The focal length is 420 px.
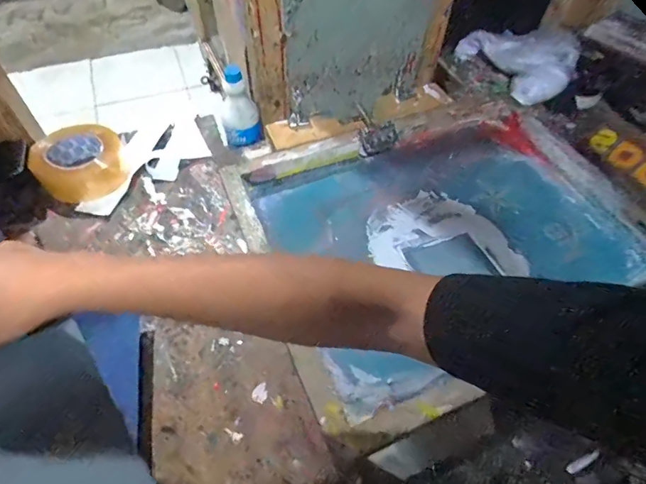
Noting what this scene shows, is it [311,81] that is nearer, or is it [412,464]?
[412,464]

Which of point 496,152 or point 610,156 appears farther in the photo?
point 496,152

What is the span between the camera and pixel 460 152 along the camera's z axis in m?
0.707

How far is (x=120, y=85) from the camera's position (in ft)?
6.215

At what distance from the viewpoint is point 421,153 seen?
694 mm

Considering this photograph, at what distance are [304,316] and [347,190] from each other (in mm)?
381

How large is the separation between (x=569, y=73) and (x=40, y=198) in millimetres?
866

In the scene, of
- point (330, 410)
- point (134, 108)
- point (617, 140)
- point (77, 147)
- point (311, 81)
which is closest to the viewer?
point (330, 410)

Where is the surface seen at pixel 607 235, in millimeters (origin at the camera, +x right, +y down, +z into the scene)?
(402, -9, 586)

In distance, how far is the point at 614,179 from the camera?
2.023 feet

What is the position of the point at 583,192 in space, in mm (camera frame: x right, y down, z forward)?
(395, -75, 631)

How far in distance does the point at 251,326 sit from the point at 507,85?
2.274ft

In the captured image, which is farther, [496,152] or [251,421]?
[496,152]

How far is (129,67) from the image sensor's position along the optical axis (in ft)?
6.193

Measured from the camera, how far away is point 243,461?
446 mm

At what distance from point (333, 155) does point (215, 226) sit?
0.741 feet

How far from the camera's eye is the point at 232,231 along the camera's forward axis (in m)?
0.623

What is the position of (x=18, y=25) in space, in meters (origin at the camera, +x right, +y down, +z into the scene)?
(-1.577, -1.123, 2.145)

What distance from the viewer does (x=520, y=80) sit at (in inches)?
29.05

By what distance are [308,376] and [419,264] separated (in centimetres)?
22.7

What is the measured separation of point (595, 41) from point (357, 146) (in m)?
0.416

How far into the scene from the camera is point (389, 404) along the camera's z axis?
1.543ft

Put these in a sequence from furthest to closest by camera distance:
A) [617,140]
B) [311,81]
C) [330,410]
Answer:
[311,81] → [617,140] → [330,410]
